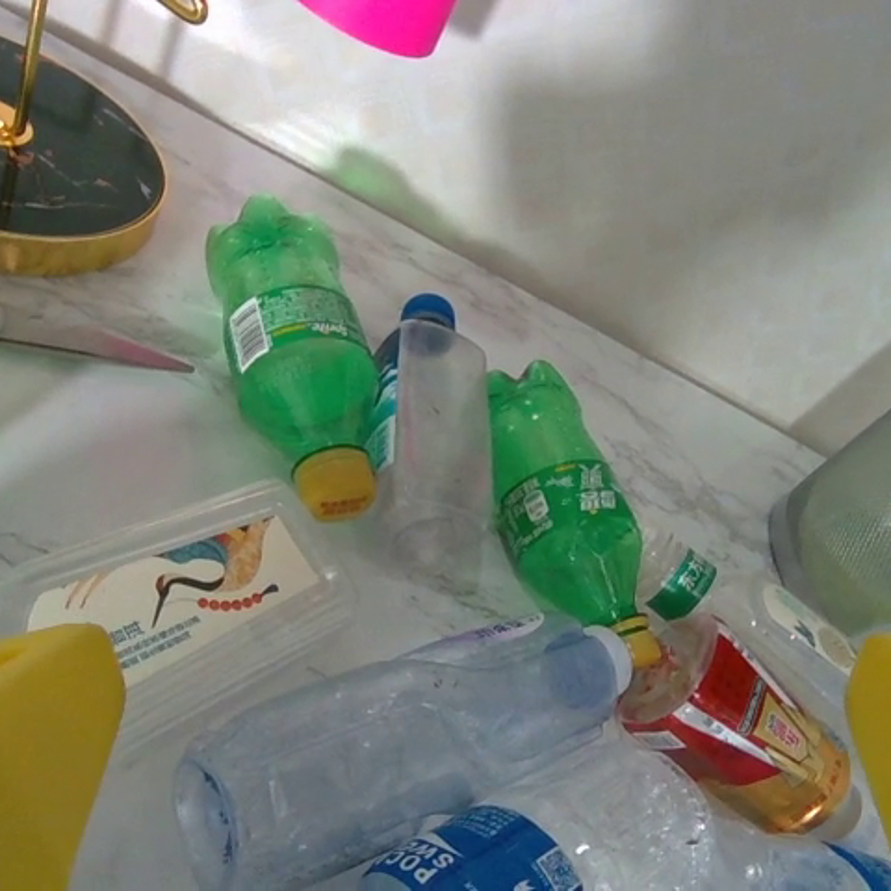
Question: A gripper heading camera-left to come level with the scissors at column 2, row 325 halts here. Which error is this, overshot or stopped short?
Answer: stopped short

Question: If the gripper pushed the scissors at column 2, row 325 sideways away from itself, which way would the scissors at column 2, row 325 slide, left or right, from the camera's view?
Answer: left

